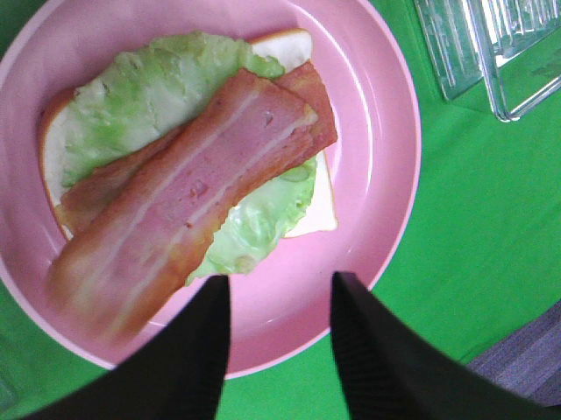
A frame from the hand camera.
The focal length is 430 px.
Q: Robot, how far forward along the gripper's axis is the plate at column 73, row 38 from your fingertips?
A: 81 millimeters
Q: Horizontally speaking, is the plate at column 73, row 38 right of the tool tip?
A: no
